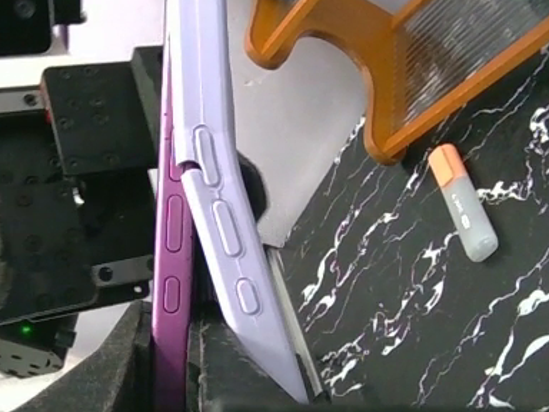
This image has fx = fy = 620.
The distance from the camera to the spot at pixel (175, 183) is 13.3 cm.
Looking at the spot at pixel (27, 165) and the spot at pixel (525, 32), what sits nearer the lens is the spot at pixel (27, 165).
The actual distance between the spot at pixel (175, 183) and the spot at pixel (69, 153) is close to 12.0 cm.
